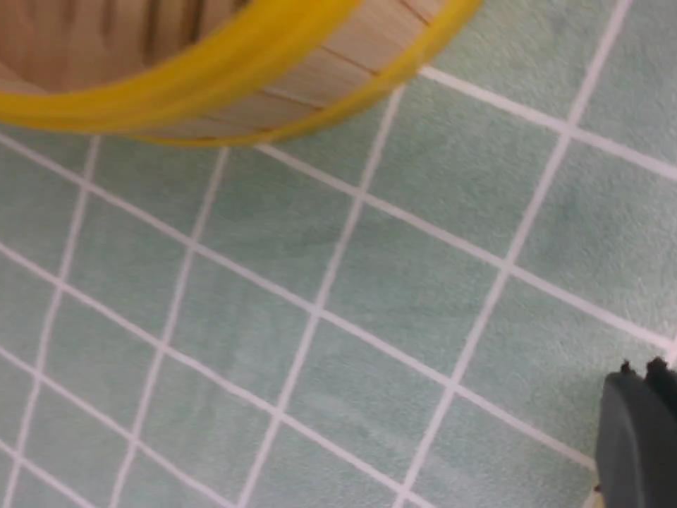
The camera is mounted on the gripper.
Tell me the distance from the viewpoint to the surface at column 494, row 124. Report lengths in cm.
17.6 cm
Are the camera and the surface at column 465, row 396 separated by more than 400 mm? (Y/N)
N
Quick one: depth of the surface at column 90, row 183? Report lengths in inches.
9.4 in
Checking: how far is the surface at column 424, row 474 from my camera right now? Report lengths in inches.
7.9 in
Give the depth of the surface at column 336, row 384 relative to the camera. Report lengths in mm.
209 mm
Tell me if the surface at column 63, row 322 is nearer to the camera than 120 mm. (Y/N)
N
